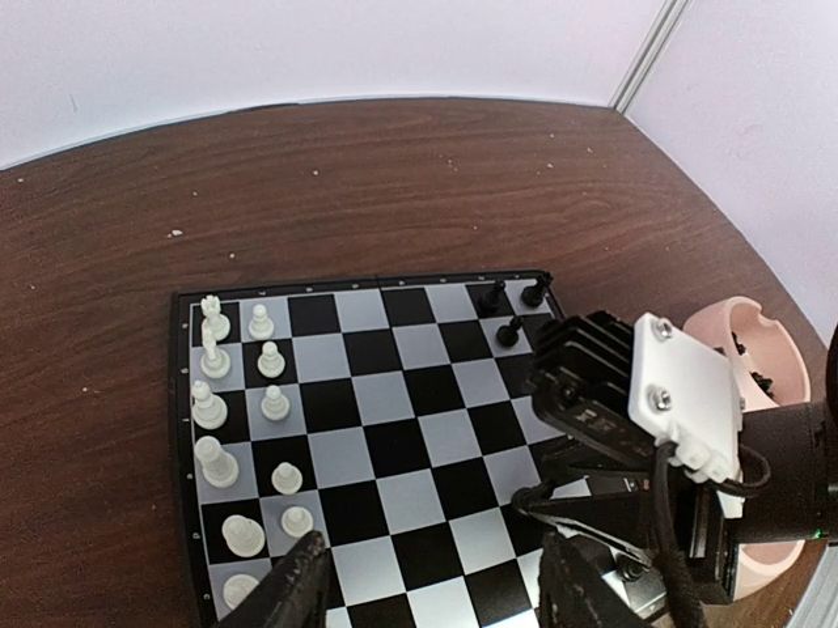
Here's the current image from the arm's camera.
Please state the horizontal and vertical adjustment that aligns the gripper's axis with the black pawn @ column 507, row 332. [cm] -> Right: 4.9 cm / down: 4.0 cm.
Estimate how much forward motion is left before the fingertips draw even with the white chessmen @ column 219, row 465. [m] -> Approx. 0.084 m.
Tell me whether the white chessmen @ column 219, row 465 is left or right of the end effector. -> Left.
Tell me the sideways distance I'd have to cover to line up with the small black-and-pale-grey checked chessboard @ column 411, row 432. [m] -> Left: 0.014 m.
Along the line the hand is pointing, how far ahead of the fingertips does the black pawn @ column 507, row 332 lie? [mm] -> Approx. 207 mm.
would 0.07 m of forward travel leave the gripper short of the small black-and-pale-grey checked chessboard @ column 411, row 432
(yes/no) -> Yes.
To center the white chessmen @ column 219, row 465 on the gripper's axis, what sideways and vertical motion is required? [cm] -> Left: 10.7 cm / down: 5.5 cm.
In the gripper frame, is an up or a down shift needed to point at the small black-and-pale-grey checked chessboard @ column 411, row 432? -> Down.
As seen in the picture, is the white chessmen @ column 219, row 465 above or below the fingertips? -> Above.
